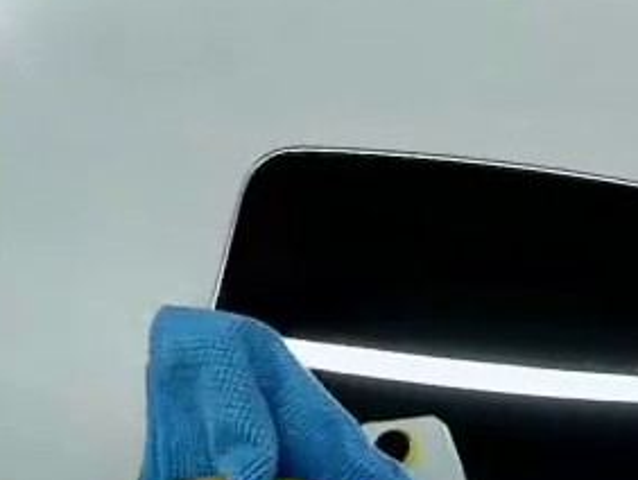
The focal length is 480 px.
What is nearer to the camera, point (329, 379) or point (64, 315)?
point (329, 379)

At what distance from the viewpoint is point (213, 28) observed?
0.708 feet

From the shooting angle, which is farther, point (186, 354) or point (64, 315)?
point (64, 315)

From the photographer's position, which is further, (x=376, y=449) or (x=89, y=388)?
(x=89, y=388)

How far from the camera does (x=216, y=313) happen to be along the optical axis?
125mm

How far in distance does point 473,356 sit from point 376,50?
13.0cm

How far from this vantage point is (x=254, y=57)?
202mm

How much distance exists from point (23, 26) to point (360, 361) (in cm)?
30.8

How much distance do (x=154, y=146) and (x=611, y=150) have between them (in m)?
0.19

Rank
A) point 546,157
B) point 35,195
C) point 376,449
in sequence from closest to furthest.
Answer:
point 376,449 → point 546,157 → point 35,195

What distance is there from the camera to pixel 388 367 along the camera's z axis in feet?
0.45

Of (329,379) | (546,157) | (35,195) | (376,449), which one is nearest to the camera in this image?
(376,449)

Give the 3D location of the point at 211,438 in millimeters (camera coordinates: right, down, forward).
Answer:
(-24, 47, 104)

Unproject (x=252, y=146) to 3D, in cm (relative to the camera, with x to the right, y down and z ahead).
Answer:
(-2.5, -3.7, 18.1)

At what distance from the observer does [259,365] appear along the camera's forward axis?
116 millimetres

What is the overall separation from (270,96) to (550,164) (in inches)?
4.47

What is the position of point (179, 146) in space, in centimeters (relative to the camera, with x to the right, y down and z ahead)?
(-5.6, -3.9, 18.7)

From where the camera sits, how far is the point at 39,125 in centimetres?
21.1

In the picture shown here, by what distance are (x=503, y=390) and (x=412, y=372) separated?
29 millimetres

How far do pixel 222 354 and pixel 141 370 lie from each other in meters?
0.05

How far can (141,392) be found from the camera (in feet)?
0.48

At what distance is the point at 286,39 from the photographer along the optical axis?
204mm

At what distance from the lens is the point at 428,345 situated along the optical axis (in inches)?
5.43
